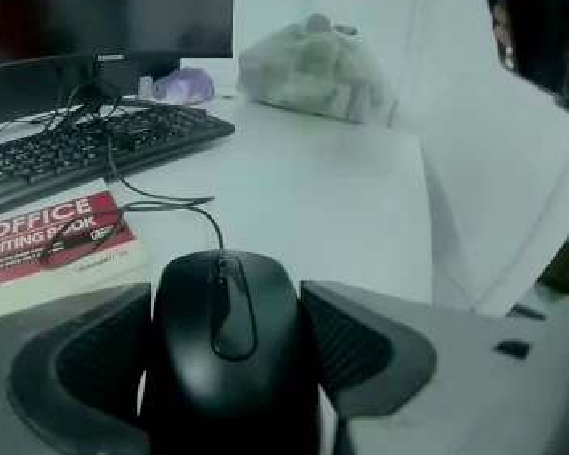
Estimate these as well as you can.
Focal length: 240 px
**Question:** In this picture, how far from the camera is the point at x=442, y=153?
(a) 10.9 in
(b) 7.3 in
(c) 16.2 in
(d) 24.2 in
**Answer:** (d) 24.2 in

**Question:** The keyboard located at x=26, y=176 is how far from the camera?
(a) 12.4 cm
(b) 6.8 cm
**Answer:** (a) 12.4 cm

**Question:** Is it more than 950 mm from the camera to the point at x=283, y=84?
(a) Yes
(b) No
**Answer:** (b) No

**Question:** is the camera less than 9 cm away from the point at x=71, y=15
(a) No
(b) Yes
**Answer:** (a) No

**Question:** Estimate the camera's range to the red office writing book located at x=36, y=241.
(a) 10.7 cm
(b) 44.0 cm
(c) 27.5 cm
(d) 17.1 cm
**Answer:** (a) 10.7 cm

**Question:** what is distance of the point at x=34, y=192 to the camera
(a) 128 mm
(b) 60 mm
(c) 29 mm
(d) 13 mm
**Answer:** (a) 128 mm

